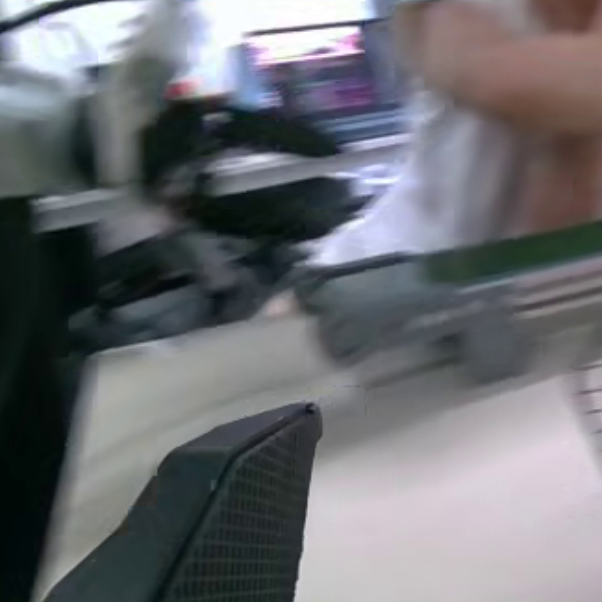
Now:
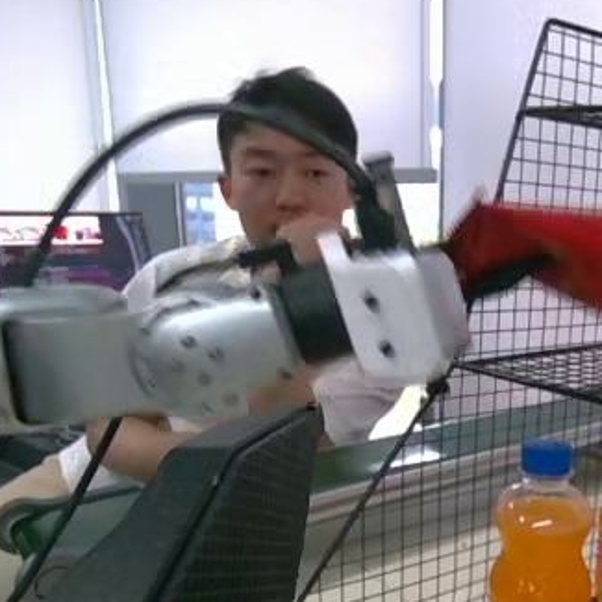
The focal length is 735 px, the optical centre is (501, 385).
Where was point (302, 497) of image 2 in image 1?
on the gripper
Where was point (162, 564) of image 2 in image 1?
on the gripper
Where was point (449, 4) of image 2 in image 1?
out of view
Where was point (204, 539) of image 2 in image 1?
on the gripper
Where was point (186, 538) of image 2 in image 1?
on the gripper
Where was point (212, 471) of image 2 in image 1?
on the gripper
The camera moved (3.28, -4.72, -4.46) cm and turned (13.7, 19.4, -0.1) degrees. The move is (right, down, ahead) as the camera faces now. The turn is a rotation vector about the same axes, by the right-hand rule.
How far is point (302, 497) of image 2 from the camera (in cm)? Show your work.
In image 1: it moves with the camera, so can't triangulate
Depth by eye ≈ 9.4 cm
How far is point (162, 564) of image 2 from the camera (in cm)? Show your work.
In image 1: it moves with the camera, so can't triangulate
Depth by eye ≈ 6.2 cm
